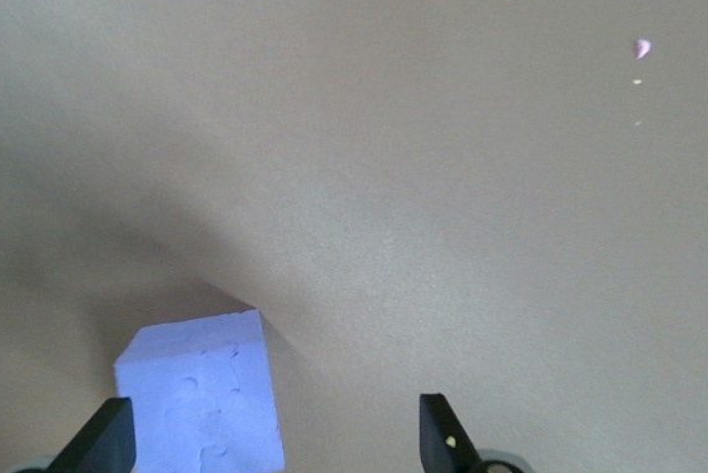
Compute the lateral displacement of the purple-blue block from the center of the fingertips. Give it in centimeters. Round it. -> left by 4
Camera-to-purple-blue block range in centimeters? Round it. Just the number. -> 21
